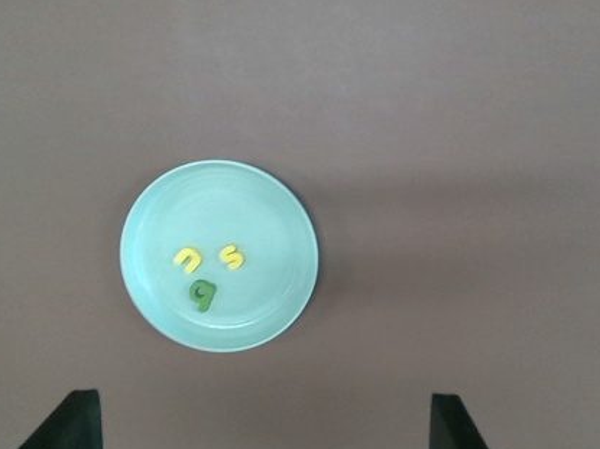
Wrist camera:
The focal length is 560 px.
**What's the distance from the claw tips to the blue plate at pixel x=220, y=244?
A: 42.2cm
B: 18.0cm
C: 64.5cm
D: 27.6cm**
A

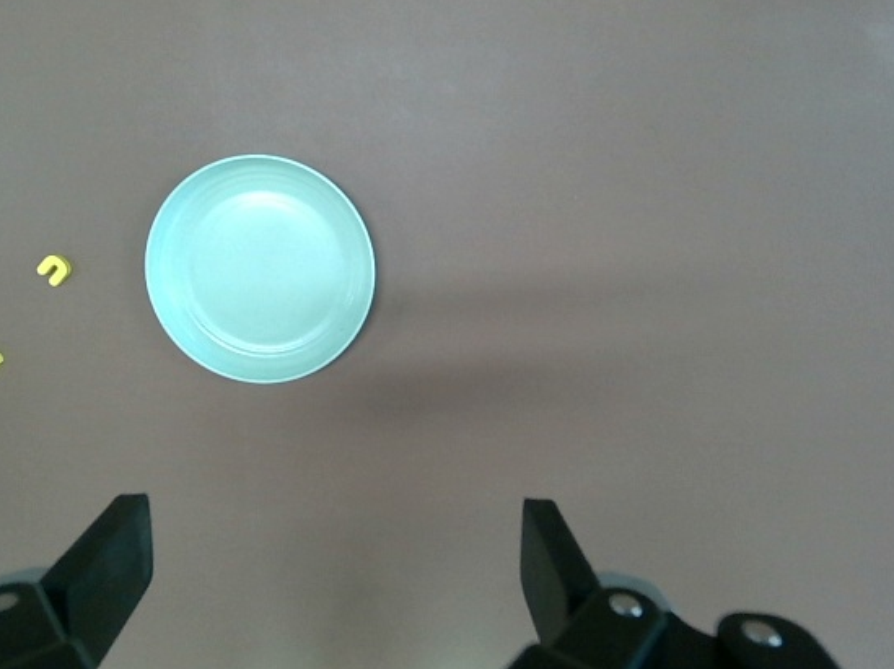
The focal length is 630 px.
**What's the distance from the claw tips to the blue plate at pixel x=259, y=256?
A: 41.6cm
B: 97.1cm
C: 27.3cm
D: 63.6cm**
A

